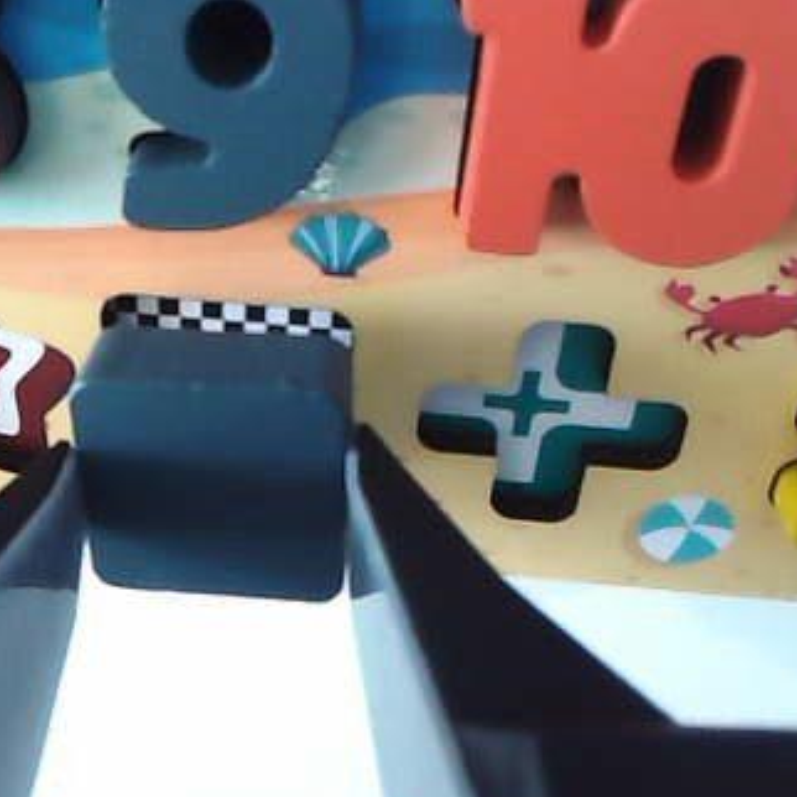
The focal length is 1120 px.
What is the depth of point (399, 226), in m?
0.139
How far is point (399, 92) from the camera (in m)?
0.129
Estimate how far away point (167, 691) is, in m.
0.185
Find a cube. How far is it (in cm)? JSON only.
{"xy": [211, 466], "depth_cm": 13.1}
